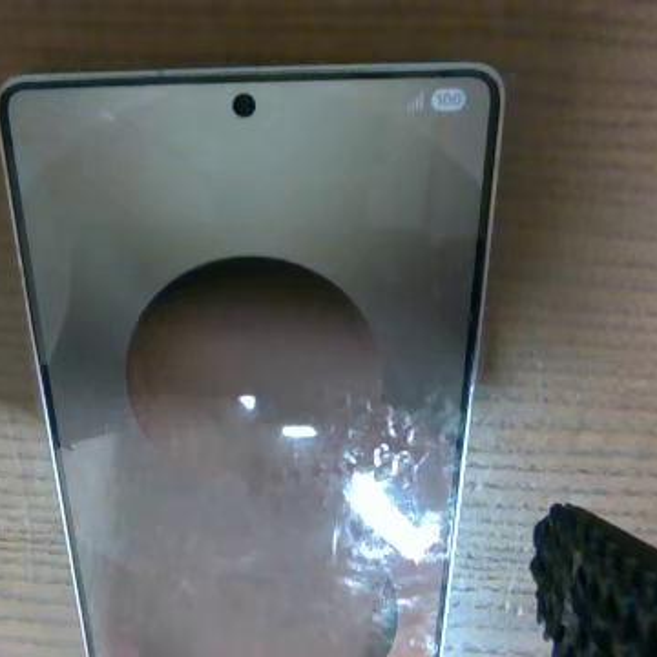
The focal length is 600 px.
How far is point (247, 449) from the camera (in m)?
0.12
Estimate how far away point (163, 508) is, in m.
0.12
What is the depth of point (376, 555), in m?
0.12
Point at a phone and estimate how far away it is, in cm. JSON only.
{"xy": [252, 203], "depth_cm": 10.0}
